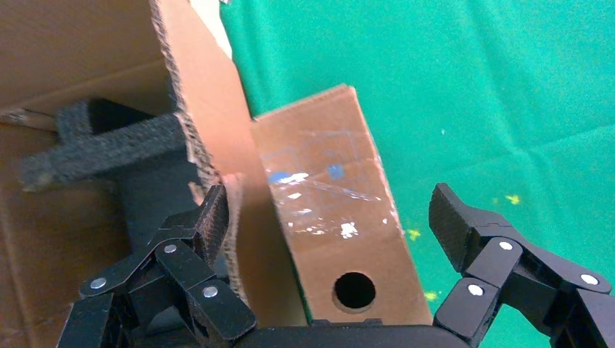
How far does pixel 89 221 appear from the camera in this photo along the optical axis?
0.401 meters

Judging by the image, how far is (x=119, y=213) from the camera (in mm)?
439

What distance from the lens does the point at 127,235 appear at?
1.458 feet

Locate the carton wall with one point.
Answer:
(209,124)

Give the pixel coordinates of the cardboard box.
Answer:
(325,196)
